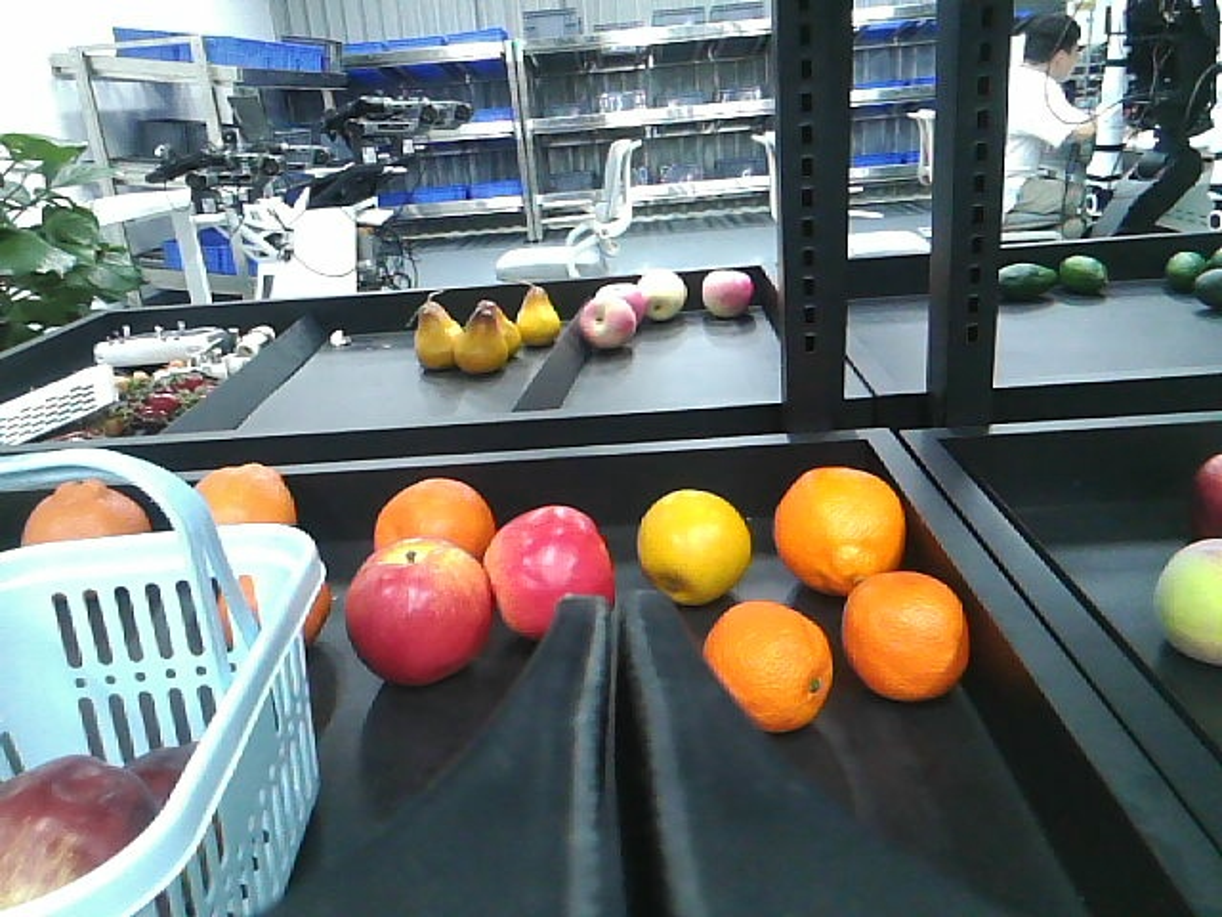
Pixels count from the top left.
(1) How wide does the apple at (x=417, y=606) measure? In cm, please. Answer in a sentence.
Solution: The width across the apple at (x=417, y=606) works out to 9.3 cm.
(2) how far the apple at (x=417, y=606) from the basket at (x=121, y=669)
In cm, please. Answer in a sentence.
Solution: The segment joining the apple at (x=417, y=606) and the basket at (x=121, y=669) has a length of 16.1 cm.
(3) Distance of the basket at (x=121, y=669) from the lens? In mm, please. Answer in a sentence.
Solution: The basket at (x=121, y=669) has a depth from the camera of 519 mm.
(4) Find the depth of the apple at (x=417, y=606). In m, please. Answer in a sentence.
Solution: The apple at (x=417, y=606) lies at roughly 0.584 m from the camera.
